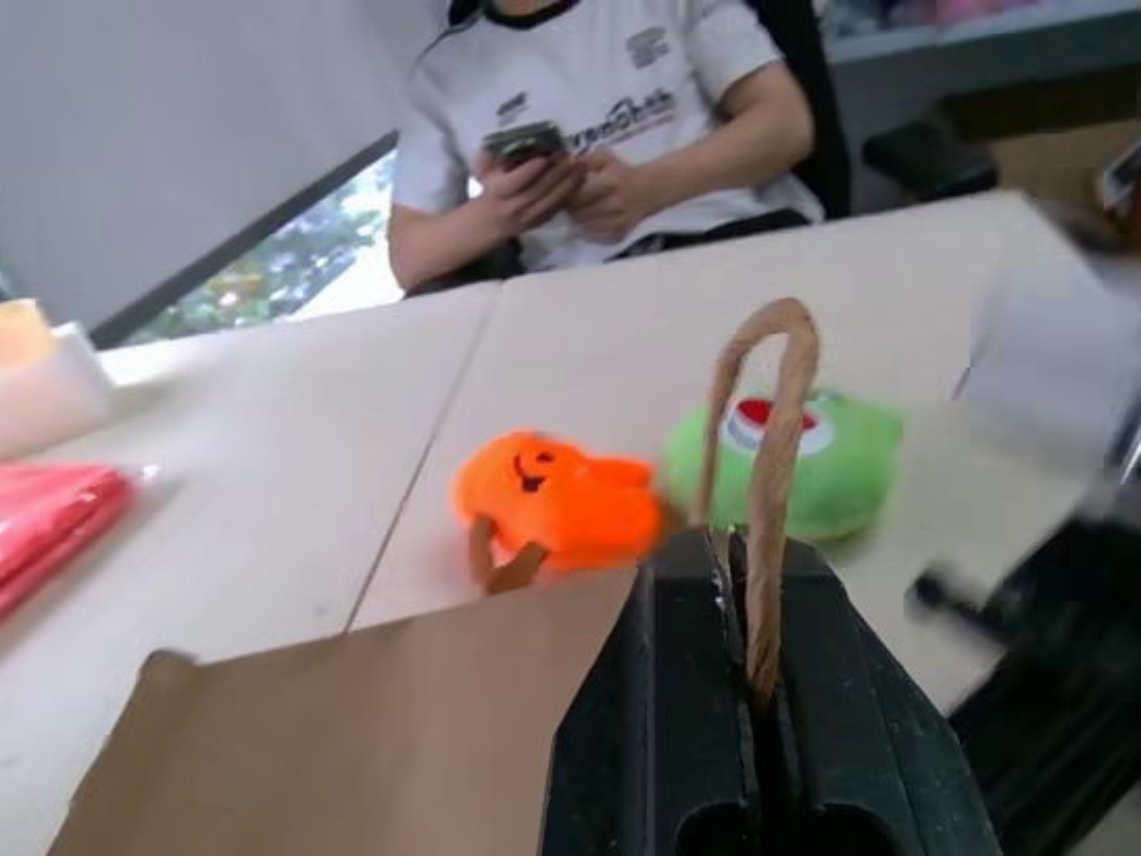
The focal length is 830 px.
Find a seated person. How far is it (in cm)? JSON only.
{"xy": [595, 128], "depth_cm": 93.3}
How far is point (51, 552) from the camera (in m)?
0.450
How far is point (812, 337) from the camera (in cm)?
7.2
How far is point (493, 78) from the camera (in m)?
0.954
